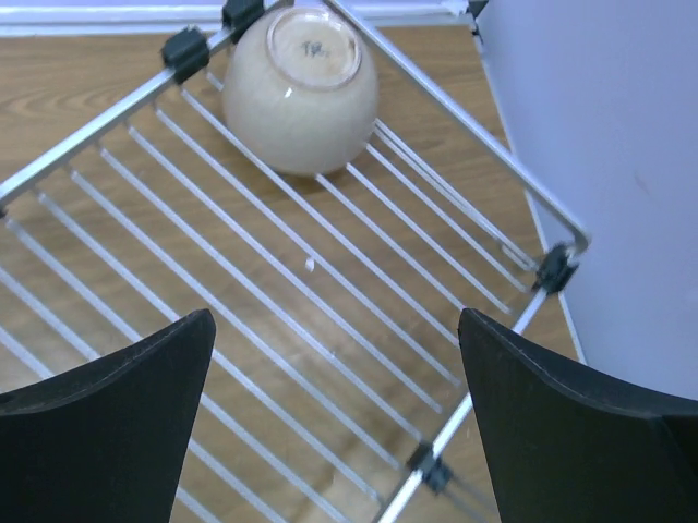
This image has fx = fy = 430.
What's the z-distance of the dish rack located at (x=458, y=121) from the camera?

around 11.9 in

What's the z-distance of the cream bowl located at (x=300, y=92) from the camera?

around 10.4 in

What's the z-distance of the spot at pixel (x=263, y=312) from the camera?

around 13.0 in

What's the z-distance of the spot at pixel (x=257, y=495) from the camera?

around 11.7 in

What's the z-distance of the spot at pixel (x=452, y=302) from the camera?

around 14.5 in

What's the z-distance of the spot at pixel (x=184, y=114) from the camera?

around 13.8 in

